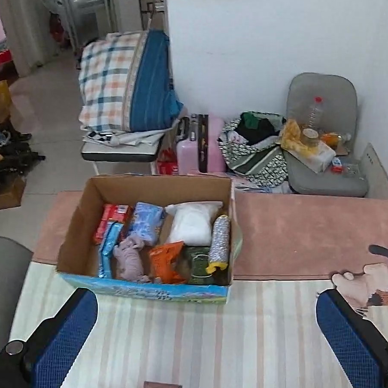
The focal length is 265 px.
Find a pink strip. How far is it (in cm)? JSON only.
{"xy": [328, 236], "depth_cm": 60.4}
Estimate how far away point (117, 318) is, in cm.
49.6
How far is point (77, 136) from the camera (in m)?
2.02
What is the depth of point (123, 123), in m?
1.17
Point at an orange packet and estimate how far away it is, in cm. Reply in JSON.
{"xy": [167, 261], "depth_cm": 50.9}
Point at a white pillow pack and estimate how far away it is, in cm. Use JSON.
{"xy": [191, 221], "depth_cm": 55.4}
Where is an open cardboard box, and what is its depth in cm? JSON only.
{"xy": [143, 291], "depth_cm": 45.6}
